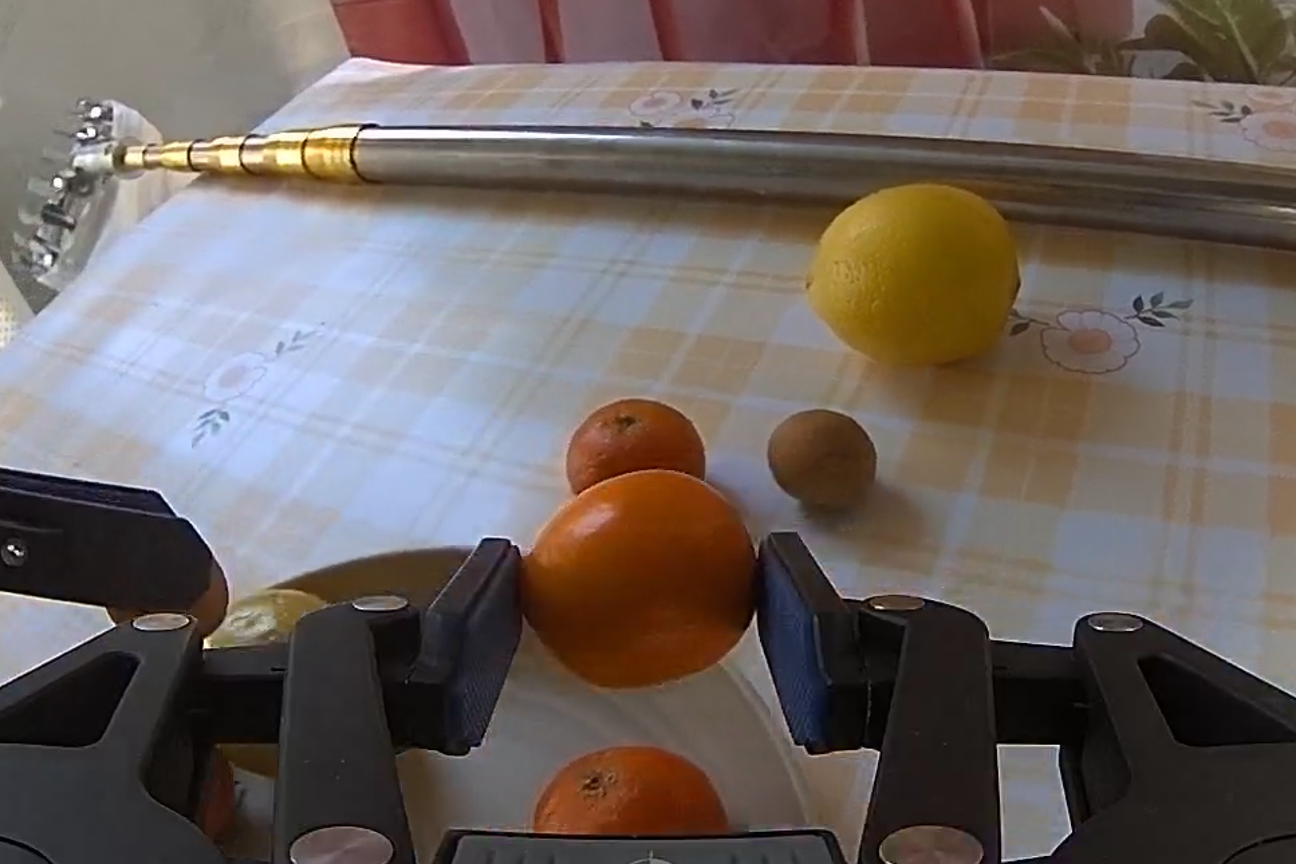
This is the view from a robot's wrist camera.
Which is more close to camera, the yellow fruit at (912, 273) or the plate at (719, 721)?
[A] the yellow fruit
[B] the plate
Answer: [B]
Judging by the image, how wide do you think the yellow fruit at (912, 273) is?
[A] 0.110m
[B] 0.194m
[C] 0.062m
[D] 0.035m
Answer: [C]
